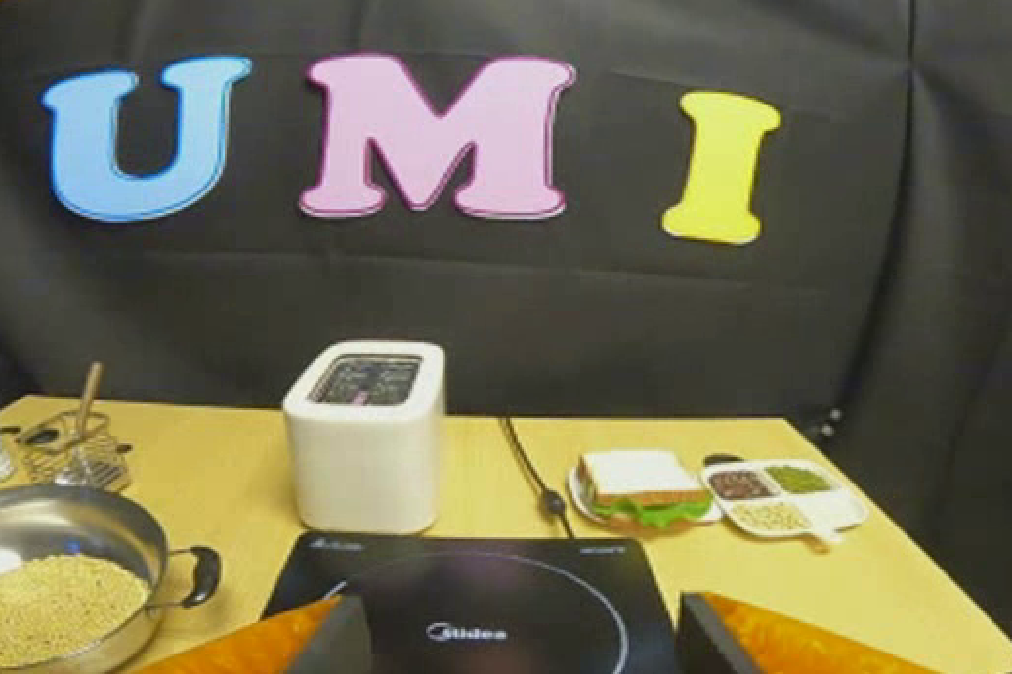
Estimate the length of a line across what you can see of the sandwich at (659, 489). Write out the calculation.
Real size ≈ 11.5 cm
Edges: (579, 489), (706, 489)
Apparent size = 706 - 579 = 127 px
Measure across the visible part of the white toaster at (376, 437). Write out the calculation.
Real size ≈ 12.6 cm
Edges: (288, 437), (442, 437)
Apparent size = 442 - 288 = 154 px
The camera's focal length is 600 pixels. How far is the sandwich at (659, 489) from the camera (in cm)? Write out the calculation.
Depth = focal length * real size / apparent size = 600 * 11.5 / 127 = 54.3 cm
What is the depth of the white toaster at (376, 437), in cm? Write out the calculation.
Depth = focal length * real size / apparent size = 600 * 12.6 / 154 = 49.1 cm
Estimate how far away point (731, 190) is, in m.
0.764
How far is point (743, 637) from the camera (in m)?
0.114
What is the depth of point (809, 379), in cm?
91.8
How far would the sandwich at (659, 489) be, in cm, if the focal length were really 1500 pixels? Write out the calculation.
Depth = focal length * real size / apparent size = 1500 * 11.5 / 127 = 135.8 cm
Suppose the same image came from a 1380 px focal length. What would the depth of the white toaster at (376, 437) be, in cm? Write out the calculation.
Depth = focal length * real size / apparent size = 1380 * 12.6 / 154 = 112.9 cm
